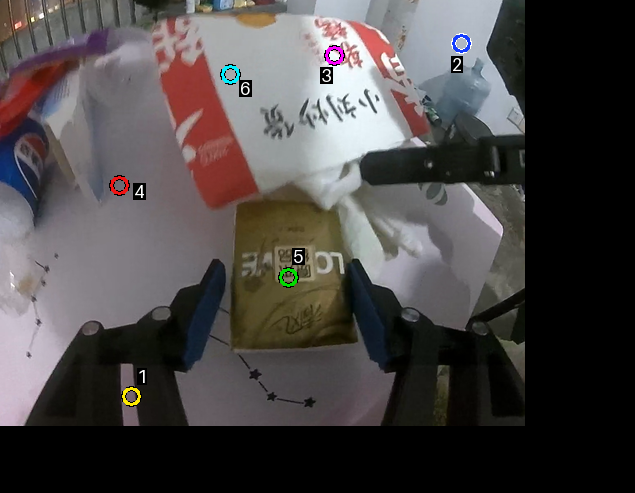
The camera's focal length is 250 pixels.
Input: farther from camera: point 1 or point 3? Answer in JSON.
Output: {"result": "point 3"}
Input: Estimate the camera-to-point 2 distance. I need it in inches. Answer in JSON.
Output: {"result_in": 36.0}
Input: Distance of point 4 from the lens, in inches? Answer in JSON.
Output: {"result_in": 7.0}
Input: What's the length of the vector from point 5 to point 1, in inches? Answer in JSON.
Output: {"result_in": 4.4}
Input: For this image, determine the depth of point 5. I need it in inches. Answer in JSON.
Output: {"result_in": 4.3}
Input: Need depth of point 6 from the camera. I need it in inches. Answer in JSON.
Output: {"result_in": 5.2}
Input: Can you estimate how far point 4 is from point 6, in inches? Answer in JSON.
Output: {"result_in": 4.8}
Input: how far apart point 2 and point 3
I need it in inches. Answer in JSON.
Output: {"result_in": 65.6}
